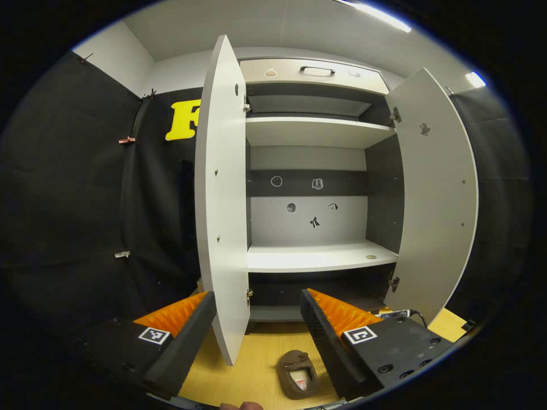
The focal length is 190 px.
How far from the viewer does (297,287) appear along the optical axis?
2.098 ft

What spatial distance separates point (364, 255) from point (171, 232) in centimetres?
91.3

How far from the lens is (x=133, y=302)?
644 millimetres

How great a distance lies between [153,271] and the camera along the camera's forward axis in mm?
803

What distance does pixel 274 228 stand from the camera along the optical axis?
0.738 m

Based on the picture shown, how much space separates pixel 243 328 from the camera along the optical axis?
13.91 inches

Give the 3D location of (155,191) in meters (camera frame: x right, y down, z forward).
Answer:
(-0.625, -0.084, 0.820)

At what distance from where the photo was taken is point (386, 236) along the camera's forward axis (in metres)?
0.559

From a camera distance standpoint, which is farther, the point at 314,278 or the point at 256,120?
the point at 314,278

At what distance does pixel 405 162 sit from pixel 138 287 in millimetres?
1373

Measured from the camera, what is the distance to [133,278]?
2.339 feet

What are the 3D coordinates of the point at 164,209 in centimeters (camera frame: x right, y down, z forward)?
(-58.0, 2.8, 84.8)

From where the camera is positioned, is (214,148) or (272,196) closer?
(214,148)

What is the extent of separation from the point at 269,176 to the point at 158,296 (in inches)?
39.41

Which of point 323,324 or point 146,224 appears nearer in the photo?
point 323,324

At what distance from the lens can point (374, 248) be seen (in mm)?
568

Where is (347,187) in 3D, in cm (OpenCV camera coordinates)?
(32.2, -8.8, 73.8)

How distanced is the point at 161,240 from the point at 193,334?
961mm

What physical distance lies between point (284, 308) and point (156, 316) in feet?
1.703

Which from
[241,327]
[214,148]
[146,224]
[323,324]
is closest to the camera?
[323,324]

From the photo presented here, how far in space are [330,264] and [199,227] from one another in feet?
1.300

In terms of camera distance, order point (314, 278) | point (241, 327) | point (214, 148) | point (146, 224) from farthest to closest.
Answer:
1. point (146, 224)
2. point (314, 278)
3. point (241, 327)
4. point (214, 148)

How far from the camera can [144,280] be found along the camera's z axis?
2.491ft
